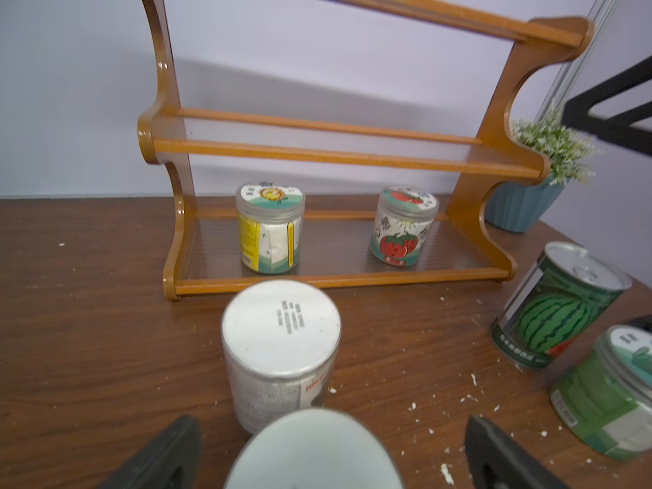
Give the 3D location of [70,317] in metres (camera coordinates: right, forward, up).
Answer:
(-0.272, 0.290, -0.073)

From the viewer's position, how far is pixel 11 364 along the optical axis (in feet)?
0.800

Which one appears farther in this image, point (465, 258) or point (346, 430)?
point (465, 258)

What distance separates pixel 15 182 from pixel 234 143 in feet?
1.553

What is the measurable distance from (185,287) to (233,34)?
1.275ft

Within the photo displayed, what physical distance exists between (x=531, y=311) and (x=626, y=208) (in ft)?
1.723

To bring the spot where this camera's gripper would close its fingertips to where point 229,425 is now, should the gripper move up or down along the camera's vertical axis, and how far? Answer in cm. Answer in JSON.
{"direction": "down", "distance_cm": 8.7}

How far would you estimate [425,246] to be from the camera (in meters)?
0.467

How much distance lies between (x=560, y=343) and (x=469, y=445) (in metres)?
0.285

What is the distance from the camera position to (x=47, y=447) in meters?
0.197

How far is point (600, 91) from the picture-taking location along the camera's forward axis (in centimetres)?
18.1

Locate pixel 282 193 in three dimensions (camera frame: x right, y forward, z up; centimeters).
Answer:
(-5.4, 34.7, 5.8)

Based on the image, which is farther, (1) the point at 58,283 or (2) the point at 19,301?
(1) the point at 58,283

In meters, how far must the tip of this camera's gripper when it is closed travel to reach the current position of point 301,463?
0.051

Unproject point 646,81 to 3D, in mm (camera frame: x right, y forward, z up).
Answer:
(187, 164, 89)

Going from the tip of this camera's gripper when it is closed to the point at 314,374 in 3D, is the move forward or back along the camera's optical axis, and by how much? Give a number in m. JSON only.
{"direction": "forward", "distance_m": 0.080}

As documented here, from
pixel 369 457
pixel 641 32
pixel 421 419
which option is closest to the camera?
pixel 369 457

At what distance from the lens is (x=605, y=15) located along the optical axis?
58.9 cm

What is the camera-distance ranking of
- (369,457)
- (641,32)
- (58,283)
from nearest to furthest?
1. (369,457)
2. (58,283)
3. (641,32)

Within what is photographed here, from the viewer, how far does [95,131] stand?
47.9 cm

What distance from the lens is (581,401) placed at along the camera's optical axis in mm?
246

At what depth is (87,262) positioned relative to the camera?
358mm

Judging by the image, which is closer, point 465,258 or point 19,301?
point 19,301

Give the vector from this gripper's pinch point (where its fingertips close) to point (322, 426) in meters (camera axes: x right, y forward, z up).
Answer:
(-0.003, 0.046, -0.032)

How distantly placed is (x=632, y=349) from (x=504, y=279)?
19.7cm

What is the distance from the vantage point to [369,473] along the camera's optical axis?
0.123 meters

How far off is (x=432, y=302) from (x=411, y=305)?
0.034 m
